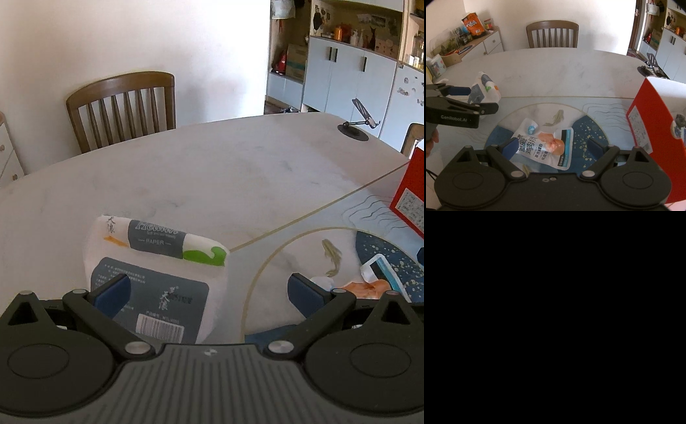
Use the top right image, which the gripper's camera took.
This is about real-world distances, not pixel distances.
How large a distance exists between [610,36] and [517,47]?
0.914 m

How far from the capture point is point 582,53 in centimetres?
42.6

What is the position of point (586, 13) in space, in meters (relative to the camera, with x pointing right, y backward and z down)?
(0.282, -0.758, -0.835)

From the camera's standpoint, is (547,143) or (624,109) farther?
(624,109)

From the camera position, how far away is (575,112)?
0.253 m

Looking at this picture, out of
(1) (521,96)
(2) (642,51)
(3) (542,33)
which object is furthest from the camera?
(2) (642,51)

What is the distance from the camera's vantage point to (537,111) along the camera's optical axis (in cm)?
26.0

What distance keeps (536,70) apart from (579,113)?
201 mm

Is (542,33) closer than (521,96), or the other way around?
(521,96)

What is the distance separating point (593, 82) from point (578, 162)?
0.216 meters

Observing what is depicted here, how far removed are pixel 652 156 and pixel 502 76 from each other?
0.433 metres

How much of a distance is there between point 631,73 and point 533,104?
34.7 centimetres

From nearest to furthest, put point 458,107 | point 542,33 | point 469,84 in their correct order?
1. point 458,107
2. point 469,84
3. point 542,33

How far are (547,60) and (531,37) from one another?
2.351ft

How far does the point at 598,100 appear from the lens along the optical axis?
0.891 feet

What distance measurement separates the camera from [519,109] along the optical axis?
26.5cm

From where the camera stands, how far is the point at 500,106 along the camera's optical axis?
0.896 ft

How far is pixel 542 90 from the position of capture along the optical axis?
0.298m

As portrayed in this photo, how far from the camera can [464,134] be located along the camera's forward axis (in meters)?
0.227

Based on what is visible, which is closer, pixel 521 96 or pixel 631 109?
pixel 631 109

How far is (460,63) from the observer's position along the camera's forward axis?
506 millimetres

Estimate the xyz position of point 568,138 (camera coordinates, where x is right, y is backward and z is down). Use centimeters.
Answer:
(2.5, -19.2, 4.4)

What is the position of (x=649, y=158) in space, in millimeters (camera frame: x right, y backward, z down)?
(68, -61, 34)
